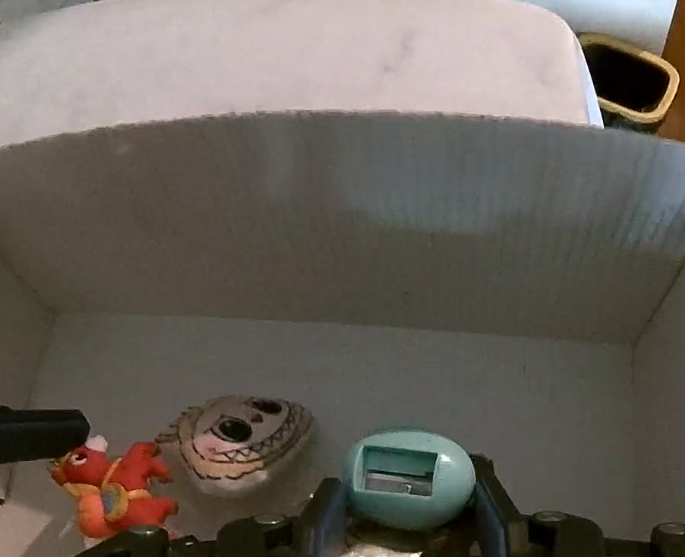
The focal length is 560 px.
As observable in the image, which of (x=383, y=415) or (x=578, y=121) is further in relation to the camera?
(x=578, y=121)

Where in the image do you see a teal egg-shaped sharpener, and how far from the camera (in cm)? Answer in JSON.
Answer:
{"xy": [406, 476], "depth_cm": 12.6}

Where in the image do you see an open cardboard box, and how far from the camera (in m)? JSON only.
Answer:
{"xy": [338, 229], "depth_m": 0.183}

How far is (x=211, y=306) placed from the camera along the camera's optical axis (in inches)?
9.20

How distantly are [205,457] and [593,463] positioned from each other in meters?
0.13

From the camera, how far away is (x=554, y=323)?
0.20 m

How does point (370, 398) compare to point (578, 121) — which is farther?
point (578, 121)

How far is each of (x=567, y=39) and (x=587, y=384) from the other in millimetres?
226

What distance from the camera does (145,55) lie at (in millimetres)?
372

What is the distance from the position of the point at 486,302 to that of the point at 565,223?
1.90 inches

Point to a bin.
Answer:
(634, 77)

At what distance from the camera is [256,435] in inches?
7.10

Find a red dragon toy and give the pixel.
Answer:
(126,484)

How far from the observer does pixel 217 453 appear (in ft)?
0.57

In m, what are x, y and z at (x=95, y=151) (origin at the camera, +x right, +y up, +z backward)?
(-0.079, 0.042, -0.168)

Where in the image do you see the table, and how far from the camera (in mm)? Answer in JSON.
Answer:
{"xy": [262, 54], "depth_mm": 342}

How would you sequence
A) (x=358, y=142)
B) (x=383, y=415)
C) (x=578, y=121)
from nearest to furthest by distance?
(x=358, y=142) < (x=383, y=415) < (x=578, y=121)

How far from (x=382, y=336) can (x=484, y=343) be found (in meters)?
0.04

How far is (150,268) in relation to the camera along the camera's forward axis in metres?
0.22

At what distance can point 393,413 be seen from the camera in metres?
0.20

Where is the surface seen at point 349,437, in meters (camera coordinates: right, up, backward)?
(0.002, -0.057, -0.202)

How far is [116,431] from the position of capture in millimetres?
221
